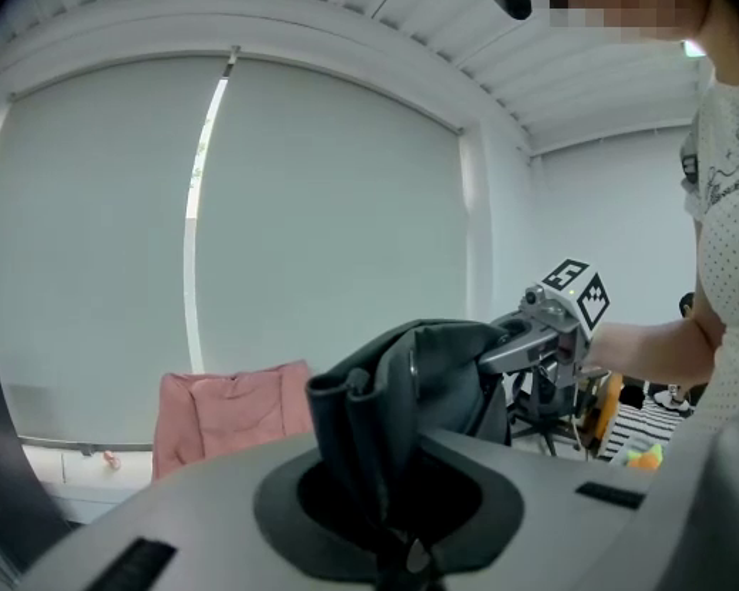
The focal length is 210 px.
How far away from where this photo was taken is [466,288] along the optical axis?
1.636m

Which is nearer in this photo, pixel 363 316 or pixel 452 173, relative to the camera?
pixel 363 316

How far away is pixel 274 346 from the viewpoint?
3.210ft

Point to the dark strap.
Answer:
(373, 453)

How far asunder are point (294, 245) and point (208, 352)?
646 millimetres

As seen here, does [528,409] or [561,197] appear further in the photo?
[561,197]

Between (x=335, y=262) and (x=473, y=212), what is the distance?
4.002ft

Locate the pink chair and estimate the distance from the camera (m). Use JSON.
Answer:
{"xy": [228, 410], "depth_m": 0.713}

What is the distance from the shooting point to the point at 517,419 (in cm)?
147.2

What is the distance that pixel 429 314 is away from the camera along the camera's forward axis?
1.441 meters

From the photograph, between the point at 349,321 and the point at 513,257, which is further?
the point at 513,257

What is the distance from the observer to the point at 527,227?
5.809 ft

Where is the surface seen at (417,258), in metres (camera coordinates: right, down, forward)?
(0.316, -0.247, 1.392)

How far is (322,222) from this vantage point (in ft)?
3.592

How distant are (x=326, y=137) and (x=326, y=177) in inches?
10.39

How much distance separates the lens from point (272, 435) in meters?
0.743

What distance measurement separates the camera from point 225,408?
71.1cm

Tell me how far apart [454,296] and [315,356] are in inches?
43.41

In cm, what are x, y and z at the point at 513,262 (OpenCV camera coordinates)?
(121.0, -30.0, 161.5)
